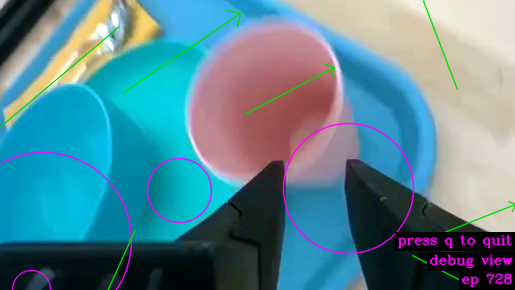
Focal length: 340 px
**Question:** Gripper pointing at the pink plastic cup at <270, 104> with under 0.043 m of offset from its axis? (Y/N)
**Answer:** Y

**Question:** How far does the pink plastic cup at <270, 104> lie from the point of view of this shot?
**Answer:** about 0.216 m

